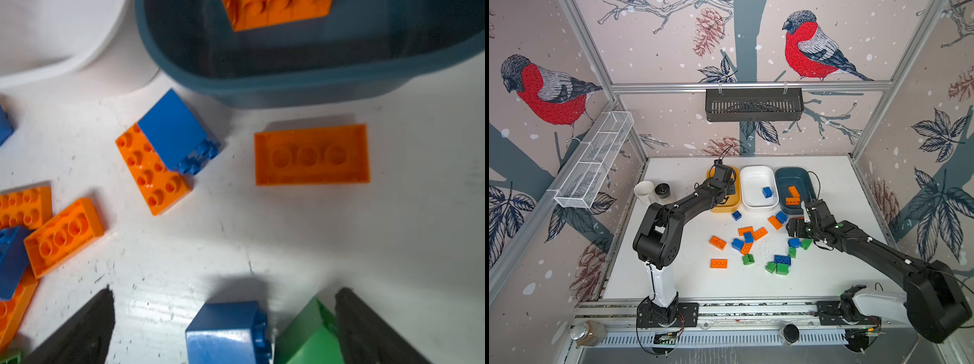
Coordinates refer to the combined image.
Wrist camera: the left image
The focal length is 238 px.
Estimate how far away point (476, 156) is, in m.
0.130
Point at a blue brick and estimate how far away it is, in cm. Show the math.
Location: (225, 337)
Edge pixels: (186, 343), (268, 340)
Size in the image = sqrt((268 - 186)^2 + (343 - 340)^2) = 82 px
Actual size: about 4.5 cm
Depth = focal length * actual size / size in the image = 238 * 4.5 / 82 = 13.1 cm
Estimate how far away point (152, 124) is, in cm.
15.0
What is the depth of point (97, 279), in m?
0.187
